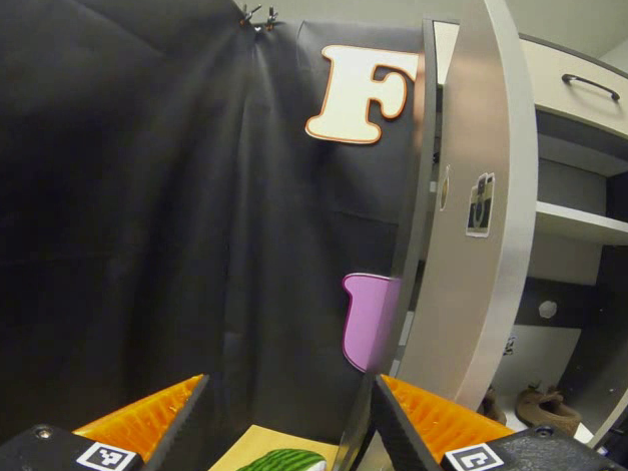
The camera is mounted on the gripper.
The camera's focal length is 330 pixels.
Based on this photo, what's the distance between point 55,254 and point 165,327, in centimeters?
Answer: 27.1 centimeters
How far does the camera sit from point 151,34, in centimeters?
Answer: 37.1 centimeters
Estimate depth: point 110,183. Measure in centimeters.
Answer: 36.7 centimeters
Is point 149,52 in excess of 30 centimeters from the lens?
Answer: Yep
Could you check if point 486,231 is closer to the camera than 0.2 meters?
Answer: Yep
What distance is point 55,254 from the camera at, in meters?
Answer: 0.287 meters
